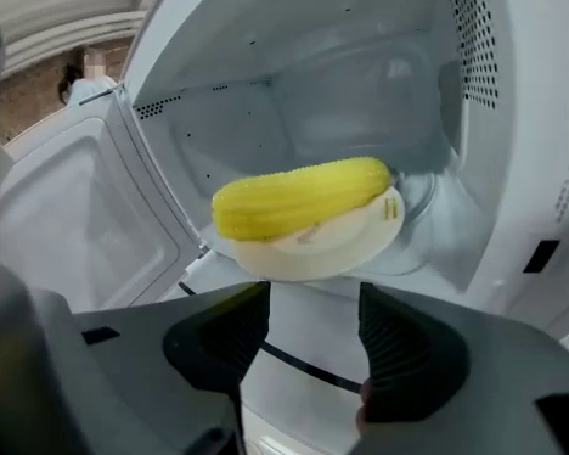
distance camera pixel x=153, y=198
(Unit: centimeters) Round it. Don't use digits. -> twenty centimetres
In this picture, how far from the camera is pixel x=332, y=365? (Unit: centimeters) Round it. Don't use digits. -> eleven centimetres
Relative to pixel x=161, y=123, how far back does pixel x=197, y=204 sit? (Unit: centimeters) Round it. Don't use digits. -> six centimetres
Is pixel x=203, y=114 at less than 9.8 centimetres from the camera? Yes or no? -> no
